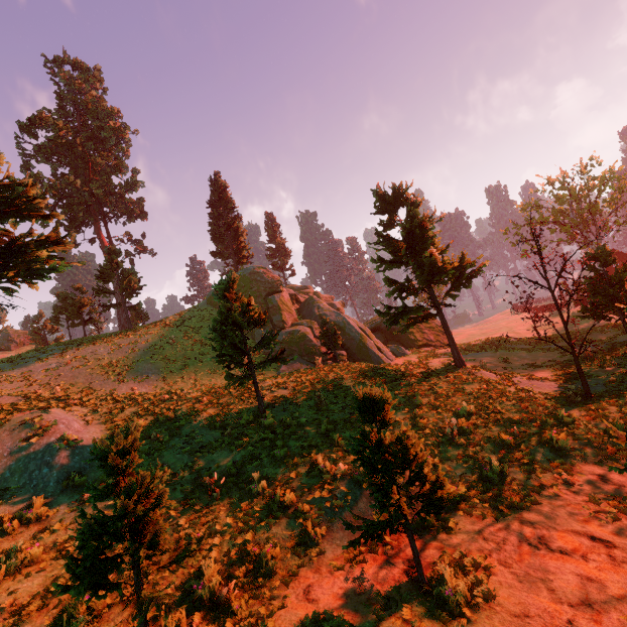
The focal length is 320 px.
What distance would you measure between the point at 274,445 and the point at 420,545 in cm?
523

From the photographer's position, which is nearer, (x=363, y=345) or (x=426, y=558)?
(x=426, y=558)

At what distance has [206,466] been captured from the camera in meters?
10.6

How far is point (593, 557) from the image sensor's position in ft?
19.5

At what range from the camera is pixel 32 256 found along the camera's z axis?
14.2 meters

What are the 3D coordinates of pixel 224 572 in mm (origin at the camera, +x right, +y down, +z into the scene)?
(-1914, 5544, 6917)

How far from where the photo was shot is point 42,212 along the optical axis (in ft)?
60.6

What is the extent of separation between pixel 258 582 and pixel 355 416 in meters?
7.17

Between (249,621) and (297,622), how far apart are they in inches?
33.3

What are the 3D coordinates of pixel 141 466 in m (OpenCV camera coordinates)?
(-5.57, 4.95, 10.39)

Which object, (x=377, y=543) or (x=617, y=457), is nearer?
(x=377, y=543)

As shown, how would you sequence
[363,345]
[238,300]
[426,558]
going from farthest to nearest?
1. [363,345]
2. [238,300]
3. [426,558]

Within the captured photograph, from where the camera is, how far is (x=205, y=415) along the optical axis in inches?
542

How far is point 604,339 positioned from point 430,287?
16.0 m

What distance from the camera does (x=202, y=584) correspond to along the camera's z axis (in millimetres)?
6373

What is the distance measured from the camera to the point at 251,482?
9.52 m

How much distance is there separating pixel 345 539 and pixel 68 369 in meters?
25.0

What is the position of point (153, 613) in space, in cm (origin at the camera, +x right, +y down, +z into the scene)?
(-296, 556, 597)

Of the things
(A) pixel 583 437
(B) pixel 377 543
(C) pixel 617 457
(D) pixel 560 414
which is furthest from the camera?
(D) pixel 560 414

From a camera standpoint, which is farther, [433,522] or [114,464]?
[433,522]

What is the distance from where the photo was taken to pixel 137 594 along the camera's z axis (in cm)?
498

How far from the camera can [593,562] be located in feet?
19.2

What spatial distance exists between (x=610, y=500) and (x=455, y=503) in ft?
11.1
